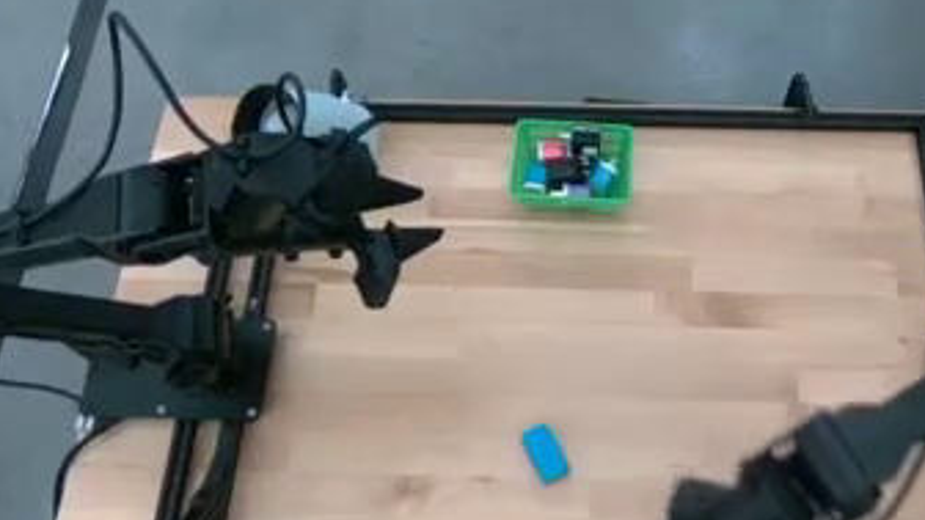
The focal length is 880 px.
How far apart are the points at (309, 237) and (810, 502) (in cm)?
47.1
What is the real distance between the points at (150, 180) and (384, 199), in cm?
22.0
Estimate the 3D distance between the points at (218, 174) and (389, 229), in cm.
16.1
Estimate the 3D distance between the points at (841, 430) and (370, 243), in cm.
41.2
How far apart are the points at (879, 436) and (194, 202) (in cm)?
55.1
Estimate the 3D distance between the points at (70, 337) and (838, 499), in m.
0.715
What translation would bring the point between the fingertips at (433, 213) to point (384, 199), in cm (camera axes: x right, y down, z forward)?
-4.8, -1.3, -0.3
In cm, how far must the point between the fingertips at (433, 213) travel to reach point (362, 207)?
6.9
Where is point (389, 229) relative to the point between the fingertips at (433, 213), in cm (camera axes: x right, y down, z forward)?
-2.5, 1.9, -7.7
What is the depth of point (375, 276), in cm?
73.8
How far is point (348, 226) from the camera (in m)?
0.774
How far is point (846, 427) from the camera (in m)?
0.647
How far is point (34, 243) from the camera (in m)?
0.679
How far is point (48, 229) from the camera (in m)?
0.683
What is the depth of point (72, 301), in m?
0.840
